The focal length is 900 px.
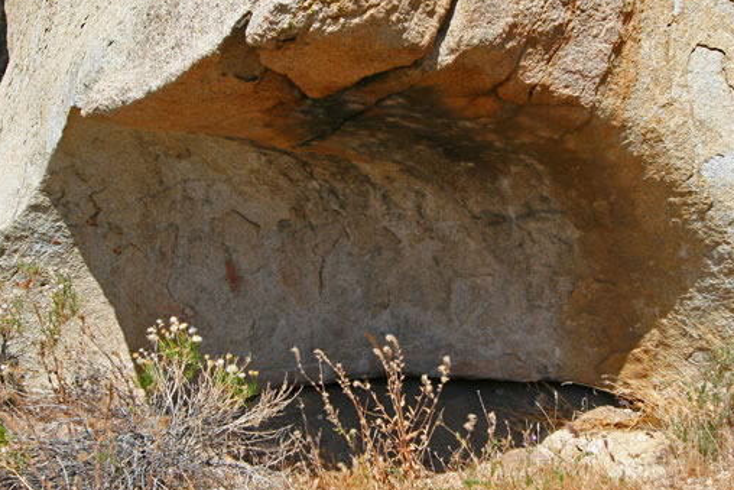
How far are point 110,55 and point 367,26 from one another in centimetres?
125

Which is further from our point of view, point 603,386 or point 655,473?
point 603,386

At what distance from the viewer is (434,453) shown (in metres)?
4.17

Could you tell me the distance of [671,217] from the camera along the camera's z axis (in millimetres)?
3576

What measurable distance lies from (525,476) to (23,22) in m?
4.10

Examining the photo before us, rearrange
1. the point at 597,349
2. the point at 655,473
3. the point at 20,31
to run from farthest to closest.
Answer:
the point at 20,31 → the point at 597,349 → the point at 655,473

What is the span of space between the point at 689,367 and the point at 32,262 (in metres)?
2.98

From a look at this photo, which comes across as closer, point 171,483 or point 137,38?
point 171,483

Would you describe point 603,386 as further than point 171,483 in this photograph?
Yes

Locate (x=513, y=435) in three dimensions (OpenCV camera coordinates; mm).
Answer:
(707, 919, 4285)

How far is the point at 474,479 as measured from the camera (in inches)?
127

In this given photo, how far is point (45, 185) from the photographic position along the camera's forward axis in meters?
4.15

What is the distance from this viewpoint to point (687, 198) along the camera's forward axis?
3.51 meters

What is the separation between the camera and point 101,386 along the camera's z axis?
362cm

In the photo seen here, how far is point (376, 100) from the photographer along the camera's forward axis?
3.46 m

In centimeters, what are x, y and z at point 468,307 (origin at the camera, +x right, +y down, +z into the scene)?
(50, 30, 434)

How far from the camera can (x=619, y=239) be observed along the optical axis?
3782mm

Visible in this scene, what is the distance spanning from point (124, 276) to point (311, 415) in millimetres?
1231

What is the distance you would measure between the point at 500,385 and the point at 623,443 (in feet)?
2.77

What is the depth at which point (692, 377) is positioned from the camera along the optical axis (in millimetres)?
3696

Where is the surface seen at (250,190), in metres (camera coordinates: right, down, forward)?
(-0.57, -0.27, 4.40)

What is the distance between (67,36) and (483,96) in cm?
230

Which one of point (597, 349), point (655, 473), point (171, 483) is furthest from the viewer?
point (597, 349)
